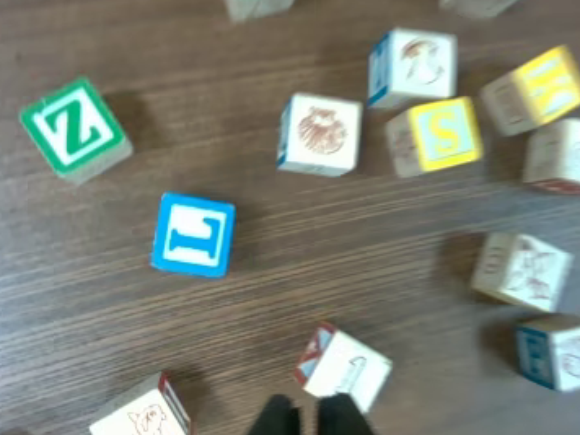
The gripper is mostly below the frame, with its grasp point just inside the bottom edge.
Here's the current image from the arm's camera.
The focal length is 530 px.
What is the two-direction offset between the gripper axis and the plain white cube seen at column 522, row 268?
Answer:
Move the gripper 97 mm to the right and 51 mm down.
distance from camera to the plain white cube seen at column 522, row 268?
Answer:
Approximately 248 mm.
